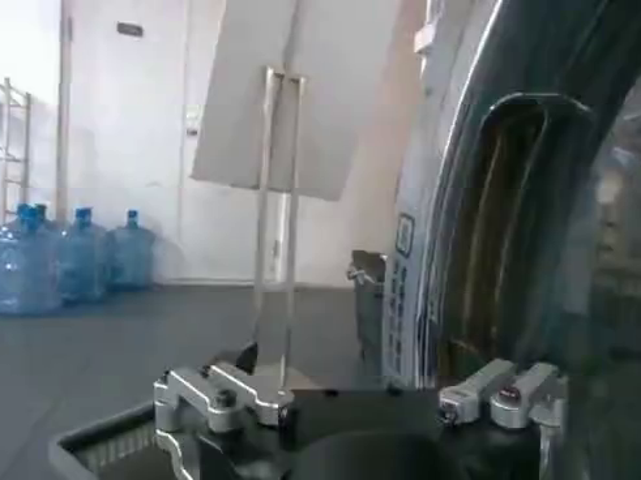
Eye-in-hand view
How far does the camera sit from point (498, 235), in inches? 7.4 in
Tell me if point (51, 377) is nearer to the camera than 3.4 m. Yes
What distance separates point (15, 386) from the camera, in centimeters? 131.6 cm
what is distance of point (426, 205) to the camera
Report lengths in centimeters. 18.5 cm
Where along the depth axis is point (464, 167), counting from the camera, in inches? 6.8 in
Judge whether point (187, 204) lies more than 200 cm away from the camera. Yes
